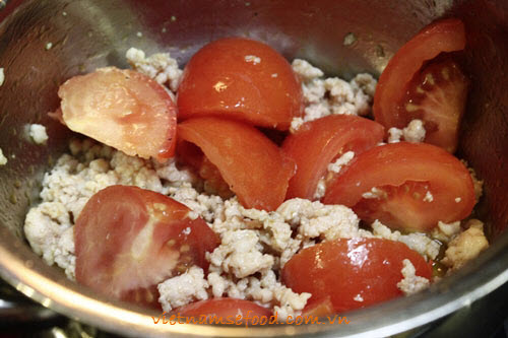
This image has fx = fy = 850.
Can u tell how long the tomato wedge at <352, 271> is
Around 5.4cm
